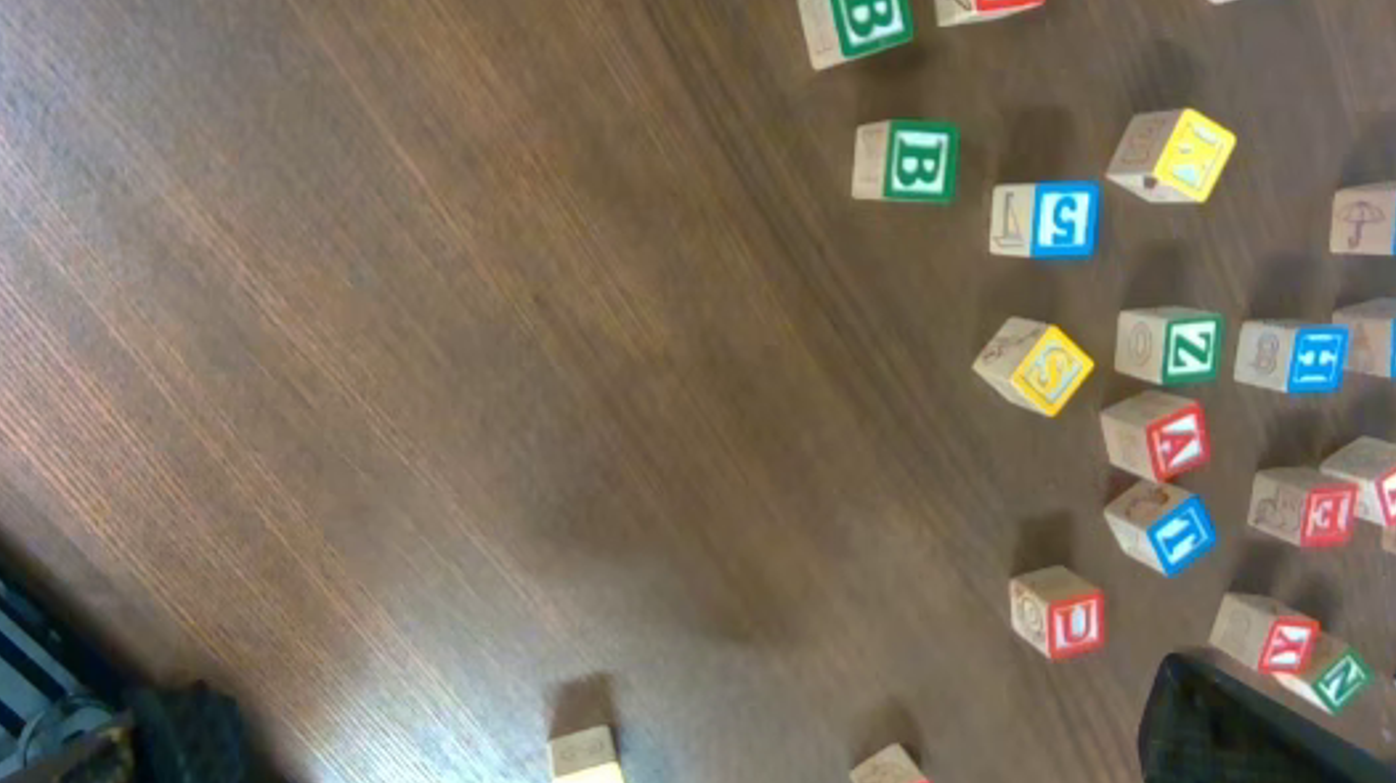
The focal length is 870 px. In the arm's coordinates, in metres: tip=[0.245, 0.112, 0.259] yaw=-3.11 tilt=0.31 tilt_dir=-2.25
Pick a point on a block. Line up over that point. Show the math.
Block: pixel (1174, 149)
Spot straight below the gripper: (529, 358)
Offset right in the image ≈ 0.268 m
Offset up in the image ≈ 0.088 m
Image right, in the arm's axes = (cos(yaw), sin(yaw)) = (cos(-3.11), sin(-3.11)) = (-1.000, -0.032)
Image up, in the arm's axes = (-sin(yaw), cos(yaw)) = (0.032, -1.000)
Move = offset right × image right + offset up × image up = 0.268 × (-1.000, -0.032) + 0.088 × (0.032, -1.000) = (-0.265, -0.097) m
Target = tip + move = (0.245, 0.112) + (-0.265, -0.097) = (-0.020, 0.015) m
Distance to move = √((-0.265)² + (-0.097)²) = 0.282 m
Lined up already (within 0.02 m)? 0.282 ≥ 0.02, so no
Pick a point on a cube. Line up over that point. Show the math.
Cube: pixel (855, 6)
Spot straight below the gripper: (529, 358)
Offset right in the image ≈ 0.121 m
Offset up in the image ≈ 0.134 m
Image right, in the arm's axes = (cos(yaw), sin(yaw)) = (cos(-3.11), sin(-3.11)) = (-1.000, -0.032)
Image up, in the arm's axes = (-sin(yaw), cos(yaw)) = (0.032, -1.000)
Move = offset right × image right + offset up × image up = 0.121 × (-1.000, -0.032) + 0.134 × (0.032, -1.000) = (-0.117, -0.138) m
Target = tip + move = (0.245, 0.112) + (-0.117, -0.138) = (0.128, -0.026) m
Distance to move = √((-0.117)² + (-0.138)²) = 0.181 m
Lined up already (within 0.02 m)? 0.181 ≥ 0.02, so no
